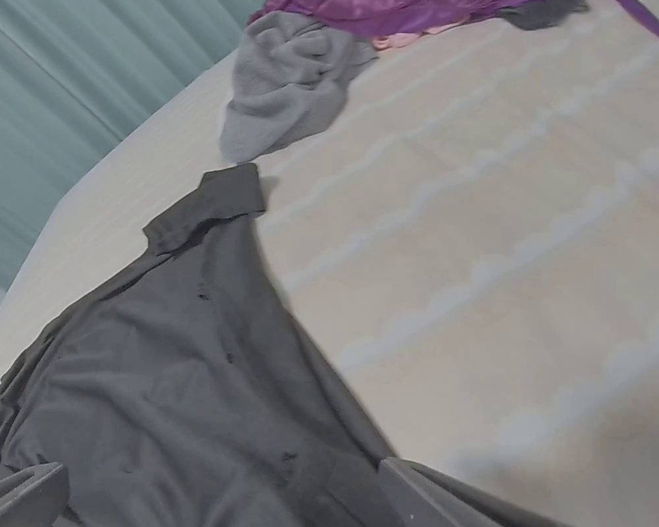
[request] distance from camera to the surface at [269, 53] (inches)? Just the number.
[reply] 14.3
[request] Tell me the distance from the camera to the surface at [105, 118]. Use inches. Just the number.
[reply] 53.4
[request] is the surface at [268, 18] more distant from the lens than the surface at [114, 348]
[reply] yes
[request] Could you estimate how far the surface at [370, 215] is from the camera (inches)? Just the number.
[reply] 10.1
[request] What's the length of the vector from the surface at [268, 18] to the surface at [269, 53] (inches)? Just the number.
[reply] 2.3
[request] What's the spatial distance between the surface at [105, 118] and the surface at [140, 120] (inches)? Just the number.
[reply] 7.1
